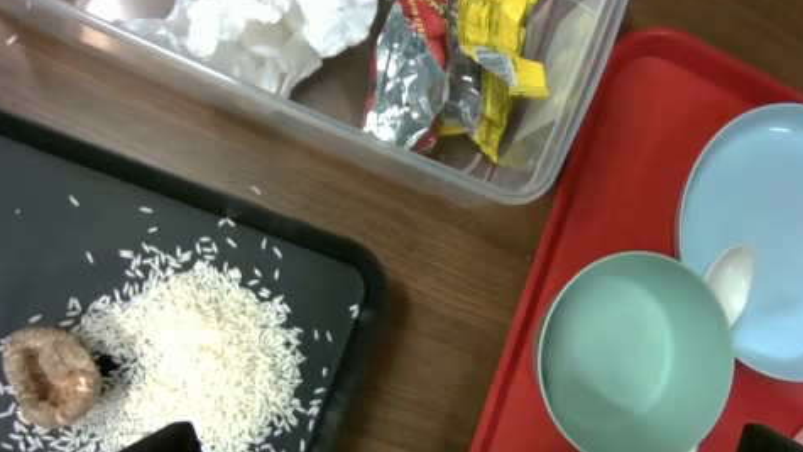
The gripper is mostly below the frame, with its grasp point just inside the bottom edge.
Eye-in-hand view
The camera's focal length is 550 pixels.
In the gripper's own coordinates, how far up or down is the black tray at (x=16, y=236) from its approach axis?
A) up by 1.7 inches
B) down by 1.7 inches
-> B
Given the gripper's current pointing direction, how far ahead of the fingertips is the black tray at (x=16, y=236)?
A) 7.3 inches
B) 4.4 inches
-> A
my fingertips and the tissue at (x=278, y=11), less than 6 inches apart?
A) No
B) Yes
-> A
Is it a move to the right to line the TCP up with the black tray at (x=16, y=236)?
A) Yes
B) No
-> B
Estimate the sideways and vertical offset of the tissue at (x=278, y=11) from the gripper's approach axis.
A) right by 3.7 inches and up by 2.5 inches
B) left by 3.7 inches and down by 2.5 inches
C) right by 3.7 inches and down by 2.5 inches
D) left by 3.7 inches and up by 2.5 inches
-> D
